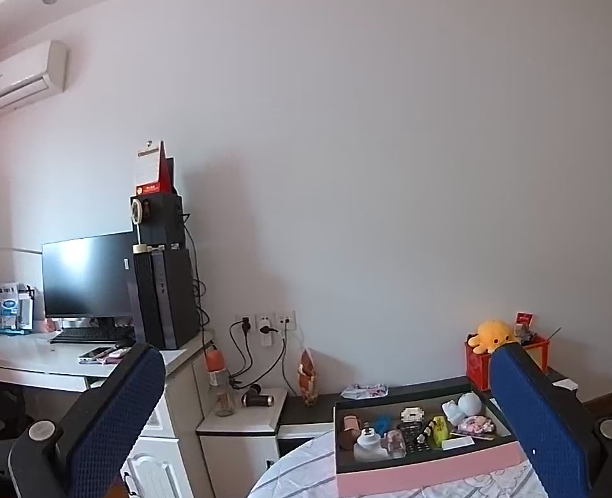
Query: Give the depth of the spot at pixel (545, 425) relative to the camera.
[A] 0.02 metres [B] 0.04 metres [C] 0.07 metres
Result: [C]
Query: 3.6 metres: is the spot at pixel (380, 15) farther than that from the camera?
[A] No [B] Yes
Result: [A]
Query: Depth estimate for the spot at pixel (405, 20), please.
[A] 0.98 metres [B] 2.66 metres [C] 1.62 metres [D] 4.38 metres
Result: [C]
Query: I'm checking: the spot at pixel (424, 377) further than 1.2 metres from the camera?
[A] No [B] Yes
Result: [B]
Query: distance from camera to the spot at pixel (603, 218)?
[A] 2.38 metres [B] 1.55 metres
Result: [B]
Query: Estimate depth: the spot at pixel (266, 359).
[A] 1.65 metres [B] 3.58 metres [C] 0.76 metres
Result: [A]
